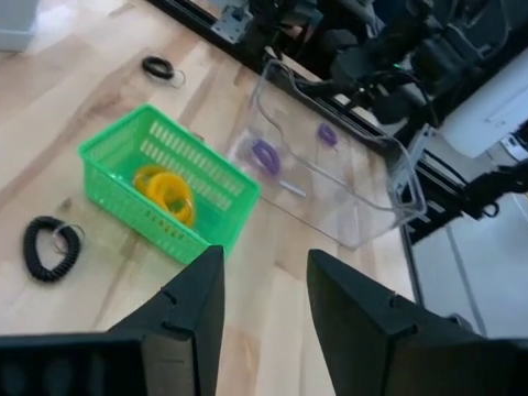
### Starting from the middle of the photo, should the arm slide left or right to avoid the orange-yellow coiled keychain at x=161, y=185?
right

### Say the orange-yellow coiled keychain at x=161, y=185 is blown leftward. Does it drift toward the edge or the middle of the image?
the edge

